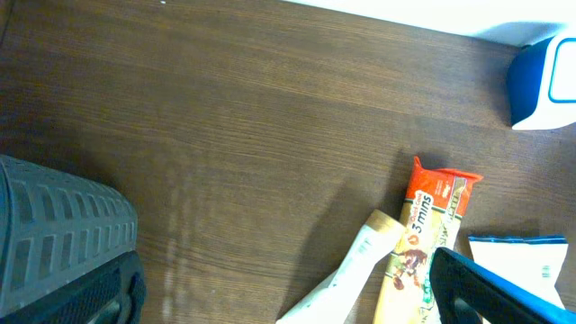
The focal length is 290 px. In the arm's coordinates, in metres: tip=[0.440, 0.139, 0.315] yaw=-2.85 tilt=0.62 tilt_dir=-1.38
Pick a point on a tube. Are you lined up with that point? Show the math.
Tube: pixel (325, 306)
Where the gripper would land if lowered vertically: (270, 221)
Offset right in the picture ≈ 0.077 m
Offset up in the picture ≈ -0.113 m
Picture right, in the arm's axes = (cos(yaw), sin(yaw)) = (cos(-2.85), sin(-2.85)) = (-0.958, -0.287)
Picture up, in the arm's axes = (-sin(yaw), cos(yaw)) = (0.287, -0.958)
Move = offset right · picture right + offset up · picture up = 0.077 · (-0.958, -0.287) + (-0.113) · (0.287, -0.958) = (-0.106, 0.086) m
Goal = tip + move = (0.440, 0.139) + (-0.106, 0.086) = (0.334, 0.225) m
Length of the move = √((-0.106)² + 0.086²) = 0.136 m
Lined up (within 0.02 m)? 0.136 ≥ 0.02, so no
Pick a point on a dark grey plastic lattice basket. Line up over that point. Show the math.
Dark grey plastic lattice basket: pixel (68, 224)
Where the gripper would land if lowered vertically: (270, 221)
Offset right in the picture ≈ -0.168 m
Offset up in the picture ≈ 0.003 m
Picture right, in the arm's axes = (cos(yaw), sin(yaw)) = (cos(-2.85), sin(-2.85)) = (-0.958, -0.287)
Picture up, in the arm's axes = (-sin(yaw), cos(yaw)) = (0.287, -0.958)
Move = offset right · picture right + offset up · picture up = -0.168 · (-0.958, -0.287) + 0.003 · (0.287, -0.958) = (0.162, 0.045) m
Goal = tip + move = (0.440, 0.139) + (0.162, 0.045) = (0.602, 0.184) m
Length of the move = √(0.162² + 0.045²) = 0.168 m
Lined up before the move (within 0.02 m)? 0.168 ≥ 0.02, so no
